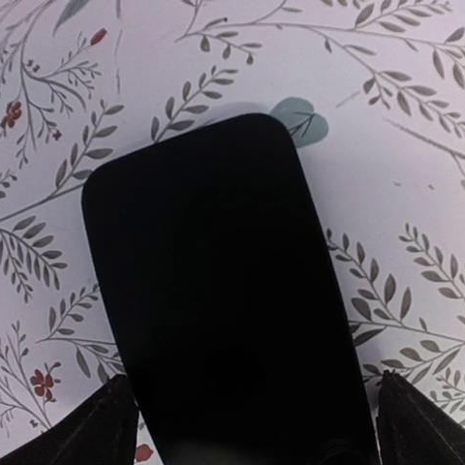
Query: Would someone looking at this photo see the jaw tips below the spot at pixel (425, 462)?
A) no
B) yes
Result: A) no
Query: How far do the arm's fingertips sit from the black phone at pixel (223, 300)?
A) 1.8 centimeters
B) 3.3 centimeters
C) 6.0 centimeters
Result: B) 3.3 centimeters
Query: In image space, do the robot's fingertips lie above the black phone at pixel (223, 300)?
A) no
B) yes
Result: A) no
